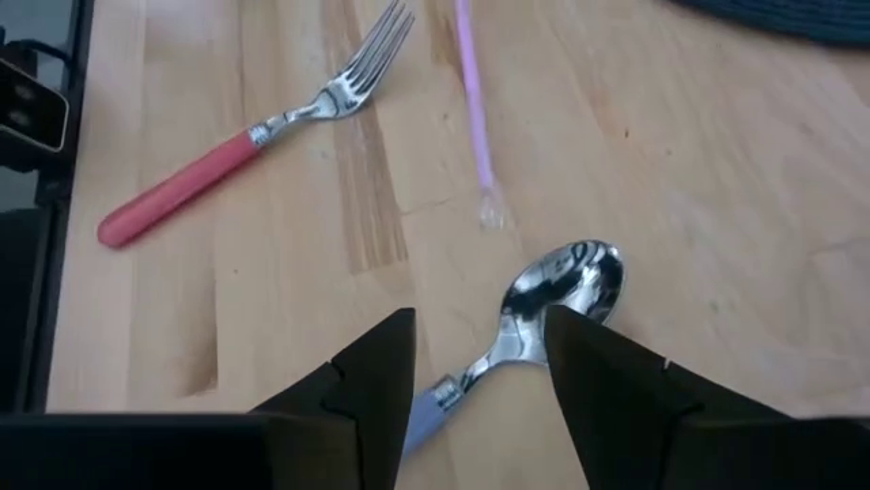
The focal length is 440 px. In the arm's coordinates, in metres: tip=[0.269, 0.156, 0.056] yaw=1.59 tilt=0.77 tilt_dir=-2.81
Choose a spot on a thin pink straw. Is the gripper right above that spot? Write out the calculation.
Thin pink straw: at (481, 176)
Going straight down, the gripper lands at: (510, 352)
Offset right in the picture ~ -0.009 m
Offset up in the picture ~ 0.077 m
Picture right, in the arm's axes = (cos(yaw), sin(yaw)) = (cos(1.59), sin(1.59)) = (-0.019, 1.000)
Picture up, in the arm's axes = (-sin(yaw), cos(yaw)) = (-1.000, -0.019)
Move = offset right * picture right + offset up * picture up = -0.009 * (-0.019, 1.000) + 0.077 * (-1.000, -0.019) = (-0.077, -0.010) m
Goal = tip + move = (0.269, 0.156) + (-0.077, -0.010) = (0.192, 0.146) m
Distance to move = sqrt((-0.077)**2 + (-0.010)**2) = 0.078 m
Lined up (within 0.02 m)? 0.078 >= 0.02, so no
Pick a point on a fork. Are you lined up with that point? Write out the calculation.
Fork: at (343, 95)
Going straight down, the gripper lands at: (510, 352)
Offset right in the picture ~ -0.077 m
Offset up in the picture ~ 0.129 m
Picture right, in the arm's axes = (cos(yaw), sin(yaw)) = (cos(1.59), sin(1.59)) = (-0.019, 1.000)
Picture up, in the arm's axes = (-sin(yaw), cos(yaw)) = (-1.000, -0.019)
Move = offset right * picture right + offset up * picture up = -0.077 * (-0.019, 1.000) + 0.129 * (-1.000, -0.019) = (-0.128, -0.079) m
Goal = tip + move = (0.269, 0.156) + (-0.128, -0.079) = (0.141, 0.077) m
Distance to move = sqrt((-0.128)**2 + (-0.079)**2) = 0.150 m
Lined up (within 0.02 m)? 0.150 >= 0.02, so no
